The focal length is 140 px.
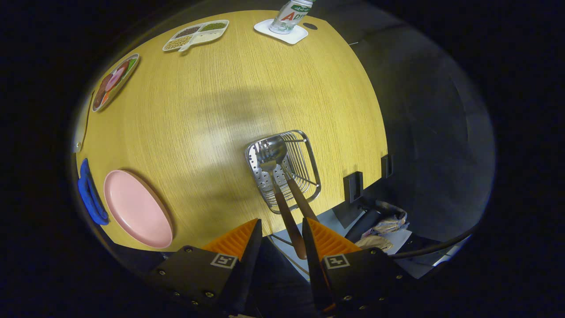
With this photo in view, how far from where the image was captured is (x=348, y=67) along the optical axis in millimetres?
324

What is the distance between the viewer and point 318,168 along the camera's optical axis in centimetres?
31.8

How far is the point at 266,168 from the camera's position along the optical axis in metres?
0.24

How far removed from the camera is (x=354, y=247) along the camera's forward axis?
0.261ft

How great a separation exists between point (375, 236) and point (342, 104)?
3.623 ft

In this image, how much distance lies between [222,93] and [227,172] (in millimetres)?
171

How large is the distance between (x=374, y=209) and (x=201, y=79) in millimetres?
1475

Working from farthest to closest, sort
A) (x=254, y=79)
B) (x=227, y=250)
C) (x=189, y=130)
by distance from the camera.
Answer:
1. (x=254, y=79)
2. (x=189, y=130)
3. (x=227, y=250)

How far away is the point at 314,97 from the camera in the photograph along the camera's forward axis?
29.1cm

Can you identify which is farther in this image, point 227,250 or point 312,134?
point 312,134

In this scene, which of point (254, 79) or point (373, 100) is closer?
point (254, 79)

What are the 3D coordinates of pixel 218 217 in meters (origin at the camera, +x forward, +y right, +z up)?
(0.245, -0.134, -0.118)

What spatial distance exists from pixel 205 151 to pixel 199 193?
90mm

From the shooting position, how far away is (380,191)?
97.2cm

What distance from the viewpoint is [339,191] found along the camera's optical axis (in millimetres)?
355

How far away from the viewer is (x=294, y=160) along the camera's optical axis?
276 millimetres

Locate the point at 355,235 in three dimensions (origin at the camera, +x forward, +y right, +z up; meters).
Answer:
(0.955, 0.560, -0.664)

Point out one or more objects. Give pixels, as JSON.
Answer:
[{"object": "plate", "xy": [137, 207]}, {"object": "wire holder", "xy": [309, 170]}]
